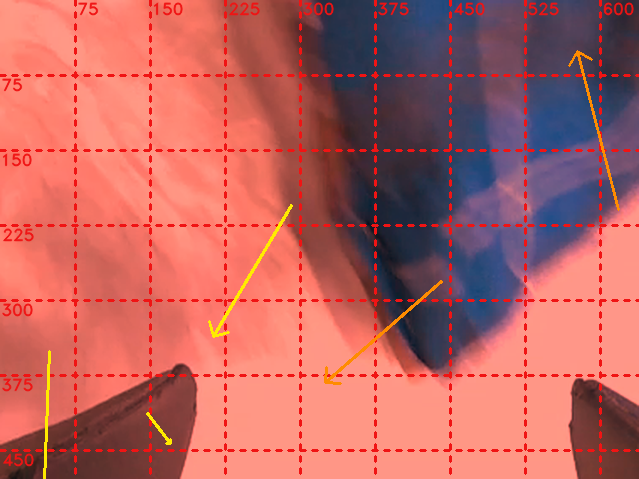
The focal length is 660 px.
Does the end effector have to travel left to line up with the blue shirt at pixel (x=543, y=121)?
Nope
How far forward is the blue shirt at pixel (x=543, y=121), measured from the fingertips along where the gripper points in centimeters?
12.2 cm
